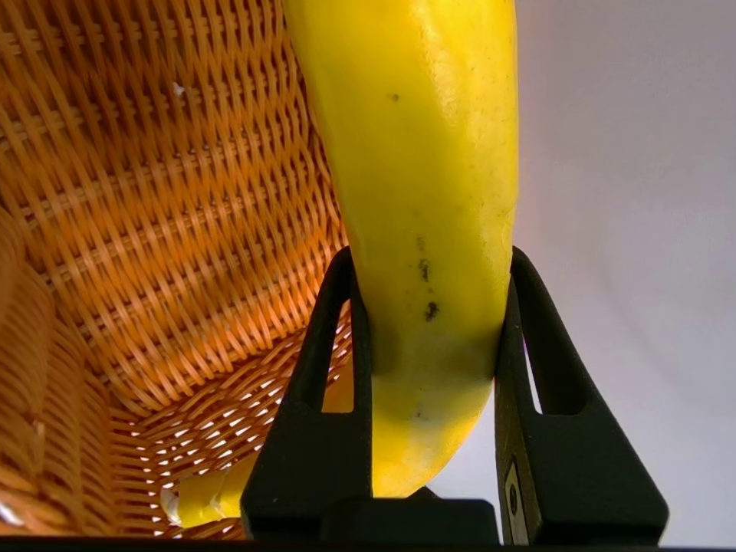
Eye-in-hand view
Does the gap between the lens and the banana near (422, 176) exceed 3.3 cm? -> yes
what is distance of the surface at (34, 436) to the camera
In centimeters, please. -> ~12.7 cm
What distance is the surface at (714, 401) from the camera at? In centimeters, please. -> ~26.5 cm
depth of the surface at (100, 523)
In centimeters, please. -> ~14.5 cm
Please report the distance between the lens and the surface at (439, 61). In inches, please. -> ~2.7 in
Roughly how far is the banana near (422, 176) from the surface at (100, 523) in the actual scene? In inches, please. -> ~5.5 in
